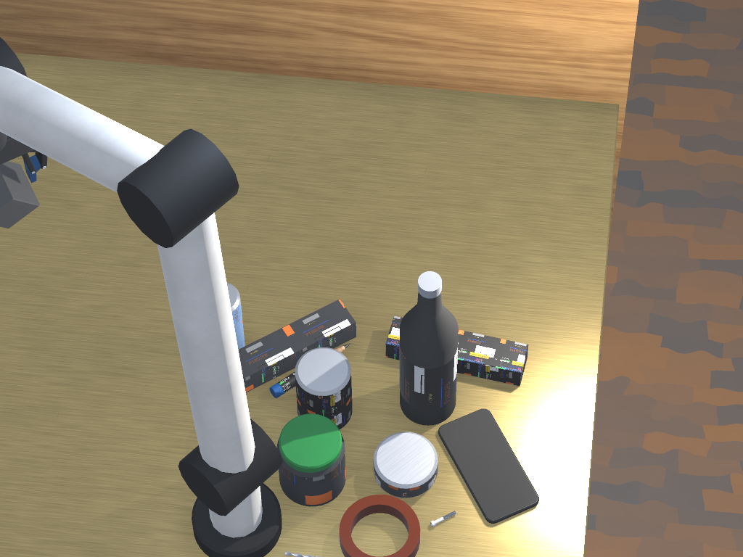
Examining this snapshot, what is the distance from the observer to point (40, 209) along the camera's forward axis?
3.657 meters

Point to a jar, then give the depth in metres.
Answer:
[312,460], 3.315 metres

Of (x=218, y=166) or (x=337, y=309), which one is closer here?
(x=218, y=166)

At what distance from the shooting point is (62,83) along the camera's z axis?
377.8 centimetres

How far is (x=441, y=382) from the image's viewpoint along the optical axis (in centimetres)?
337.4

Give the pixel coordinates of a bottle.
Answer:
[428,356]

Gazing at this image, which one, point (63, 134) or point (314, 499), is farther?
point (314, 499)

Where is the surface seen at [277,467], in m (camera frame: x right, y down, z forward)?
(-0.118, 0.238, 3.241)

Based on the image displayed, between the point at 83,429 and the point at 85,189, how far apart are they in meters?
0.392

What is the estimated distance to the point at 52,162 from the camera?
3.701 m

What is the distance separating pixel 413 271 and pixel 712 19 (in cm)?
126.4

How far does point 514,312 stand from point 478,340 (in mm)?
92

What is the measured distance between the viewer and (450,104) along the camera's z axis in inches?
147.67

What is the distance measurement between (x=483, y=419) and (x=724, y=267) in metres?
1.017

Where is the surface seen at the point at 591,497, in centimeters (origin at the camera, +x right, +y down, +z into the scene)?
(35.2, 34.9, 411.6)

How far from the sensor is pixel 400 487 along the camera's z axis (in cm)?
337.7

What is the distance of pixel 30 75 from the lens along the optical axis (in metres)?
3.786

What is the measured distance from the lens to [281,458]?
3.336 metres

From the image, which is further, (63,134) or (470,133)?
(470,133)
